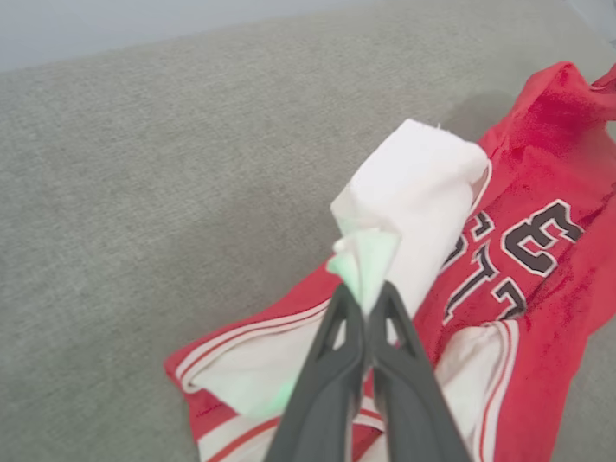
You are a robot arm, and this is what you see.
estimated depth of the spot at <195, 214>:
241 mm
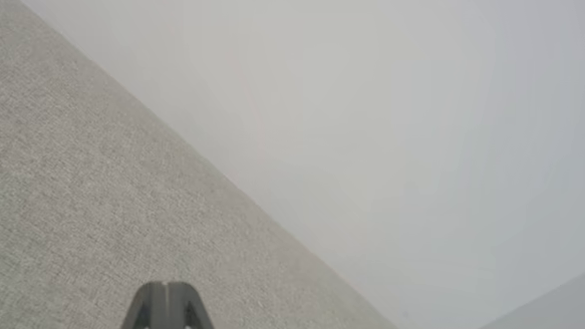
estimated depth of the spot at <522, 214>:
749 mm
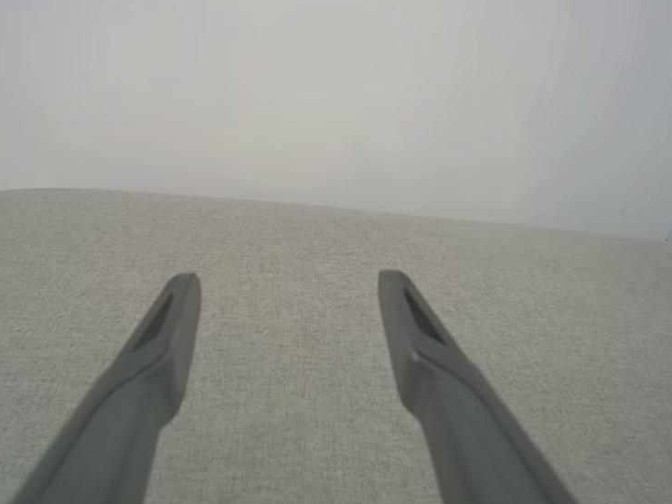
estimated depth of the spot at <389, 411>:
243 mm
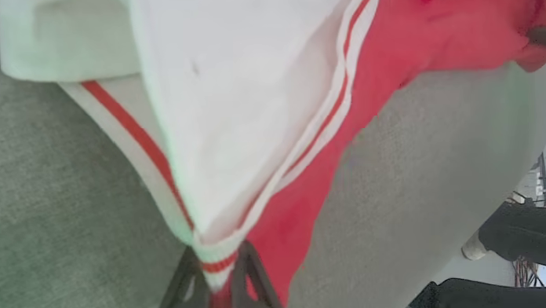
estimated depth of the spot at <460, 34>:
291 mm
